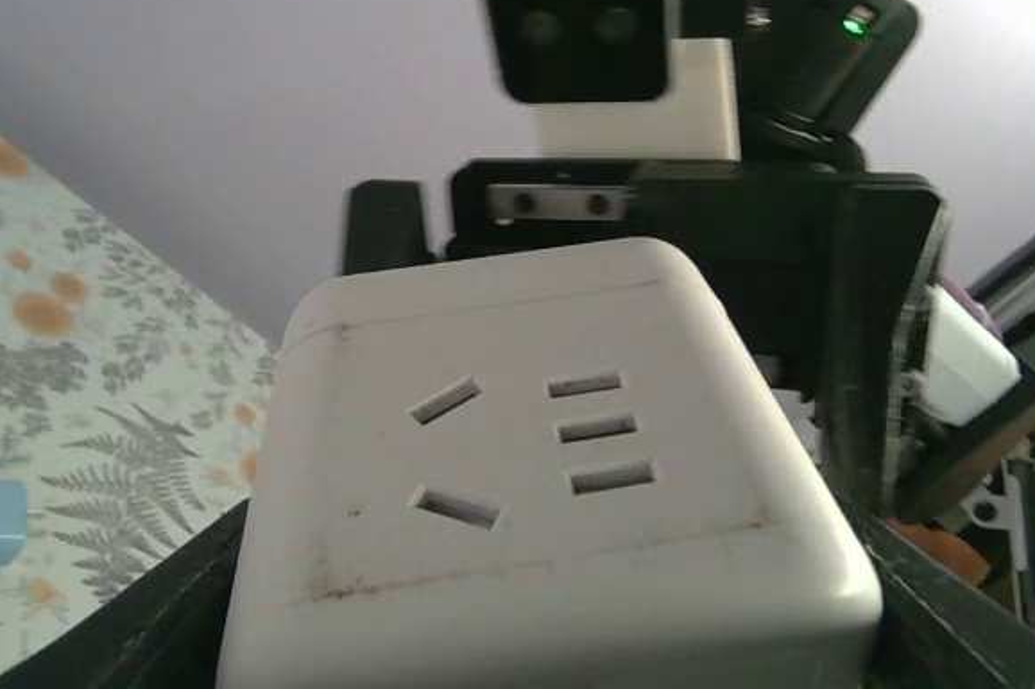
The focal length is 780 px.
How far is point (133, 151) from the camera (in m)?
0.707
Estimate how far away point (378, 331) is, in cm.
9.0
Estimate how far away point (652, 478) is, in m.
0.070
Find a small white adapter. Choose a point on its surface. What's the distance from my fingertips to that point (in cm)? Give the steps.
Where the fingertips would meet: pixel (546, 537), depth ≈ 9.5 cm
Small white adapter: pixel (547, 518), depth ≈ 6.7 cm
Forward = object depth − fingertip depth = 6.7 − 9.5 = -2.8 cm
Right of the fingertips ≈ 0.0 cm
Down from the fingertips ≈ -1.2 cm
Distance = √(forward² + right² + down²) = √((-2.8)² + 0.0² + (-1.2)²) = 3.0 cm
